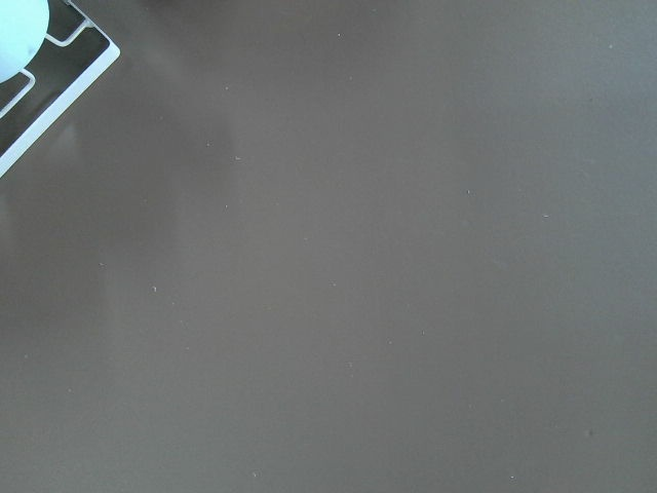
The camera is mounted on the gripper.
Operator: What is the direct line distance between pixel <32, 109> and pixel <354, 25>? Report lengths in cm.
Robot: Best guess: 24.0 centimeters.
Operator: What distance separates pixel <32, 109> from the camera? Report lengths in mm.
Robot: Estimated at 340 millimeters.
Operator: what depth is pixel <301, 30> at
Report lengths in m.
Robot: About 0.350 meters from the camera.
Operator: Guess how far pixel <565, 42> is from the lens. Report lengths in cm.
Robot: Depth: 35.2 centimeters.
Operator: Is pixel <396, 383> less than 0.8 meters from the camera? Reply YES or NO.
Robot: YES
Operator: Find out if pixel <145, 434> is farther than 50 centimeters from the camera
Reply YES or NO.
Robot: NO
